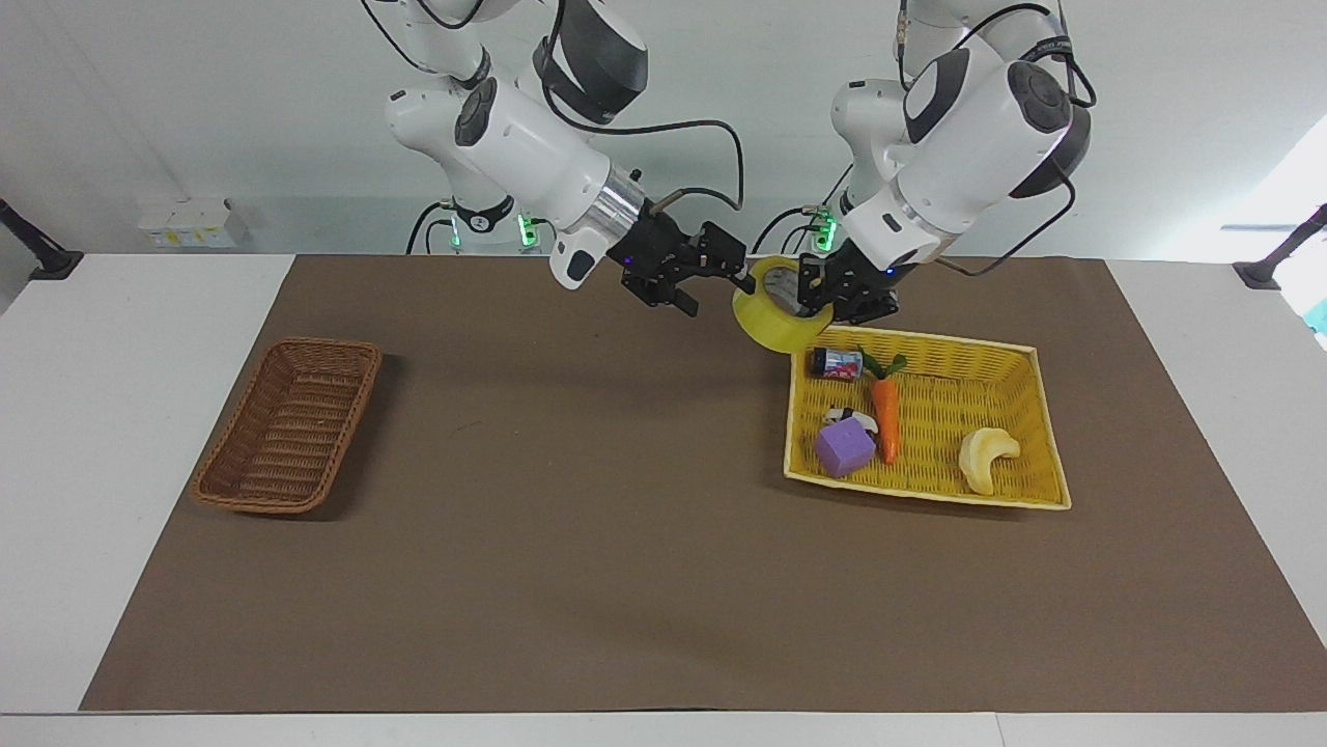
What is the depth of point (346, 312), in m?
1.152
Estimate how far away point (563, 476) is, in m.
0.967
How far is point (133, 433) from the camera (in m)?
0.995
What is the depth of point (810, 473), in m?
0.941
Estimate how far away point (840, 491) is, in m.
0.941
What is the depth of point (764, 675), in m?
0.797
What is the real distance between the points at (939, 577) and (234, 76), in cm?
191.0
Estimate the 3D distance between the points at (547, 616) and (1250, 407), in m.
1.185
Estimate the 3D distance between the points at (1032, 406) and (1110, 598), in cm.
28.8
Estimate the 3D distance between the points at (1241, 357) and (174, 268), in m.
1.963
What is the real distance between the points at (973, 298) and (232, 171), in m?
1.952
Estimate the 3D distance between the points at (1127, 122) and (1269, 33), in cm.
31.4
